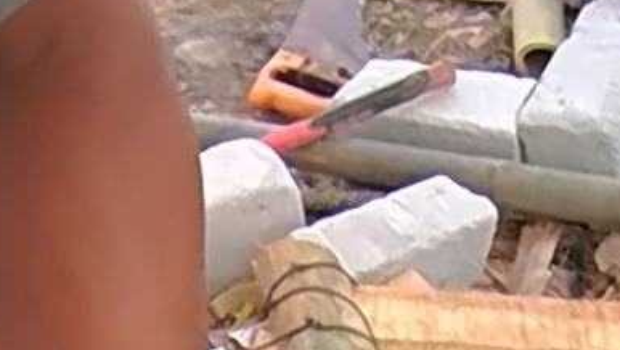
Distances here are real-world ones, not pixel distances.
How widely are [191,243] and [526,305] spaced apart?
340mm

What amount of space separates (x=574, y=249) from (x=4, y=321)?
70.0 centimetres

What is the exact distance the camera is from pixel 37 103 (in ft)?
1.142

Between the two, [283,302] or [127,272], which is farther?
[283,302]

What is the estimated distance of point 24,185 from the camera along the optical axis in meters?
0.348

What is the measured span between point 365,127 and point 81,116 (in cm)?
76.1

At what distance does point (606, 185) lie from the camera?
0.906 m

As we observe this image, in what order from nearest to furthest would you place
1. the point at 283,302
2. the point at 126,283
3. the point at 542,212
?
the point at 126,283 < the point at 283,302 < the point at 542,212

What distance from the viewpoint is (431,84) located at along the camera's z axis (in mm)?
1061

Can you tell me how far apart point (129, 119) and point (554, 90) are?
0.751 metres

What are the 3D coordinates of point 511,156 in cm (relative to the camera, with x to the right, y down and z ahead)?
(19.4, -1.8, 99.7)

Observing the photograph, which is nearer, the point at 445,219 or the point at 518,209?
the point at 445,219

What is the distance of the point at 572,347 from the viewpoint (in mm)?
609

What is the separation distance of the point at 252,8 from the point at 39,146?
1.155 meters

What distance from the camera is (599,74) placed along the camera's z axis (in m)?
1.027

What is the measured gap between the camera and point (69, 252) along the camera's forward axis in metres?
0.330

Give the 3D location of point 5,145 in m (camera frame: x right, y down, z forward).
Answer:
(-0.106, -0.010, 0.355)

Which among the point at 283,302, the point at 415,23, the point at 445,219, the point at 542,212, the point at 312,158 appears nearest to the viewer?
the point at 283,302

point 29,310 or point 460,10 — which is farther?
point 460,10

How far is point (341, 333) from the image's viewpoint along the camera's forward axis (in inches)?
22.82

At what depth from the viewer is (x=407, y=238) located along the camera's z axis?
33.55 inches

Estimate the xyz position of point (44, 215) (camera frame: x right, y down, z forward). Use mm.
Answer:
(-88, 14, 339)
